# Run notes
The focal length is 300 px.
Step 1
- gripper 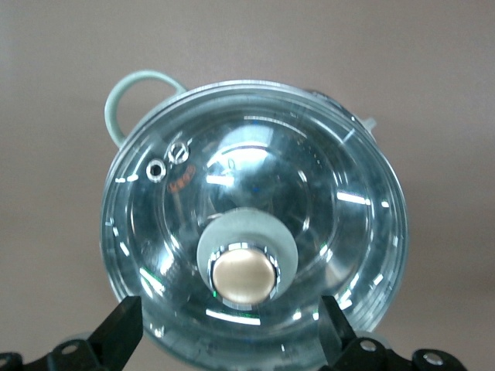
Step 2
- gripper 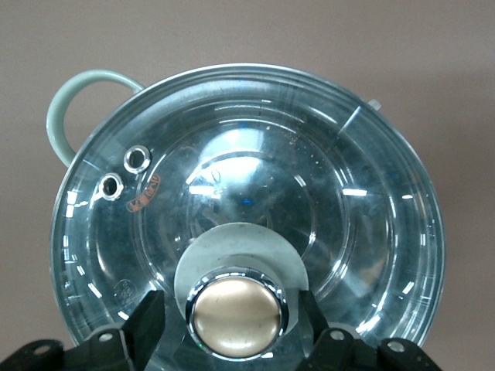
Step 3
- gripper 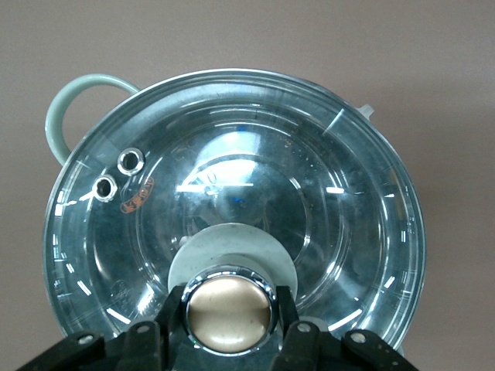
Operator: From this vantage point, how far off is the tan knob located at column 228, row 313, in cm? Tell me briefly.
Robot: About 13.1 centimetres from the camera.
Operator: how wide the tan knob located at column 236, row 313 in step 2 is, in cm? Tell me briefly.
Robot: roughly 3.7 centimetres
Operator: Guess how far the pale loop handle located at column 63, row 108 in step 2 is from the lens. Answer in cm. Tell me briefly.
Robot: Depth: 19.1 centimetres.
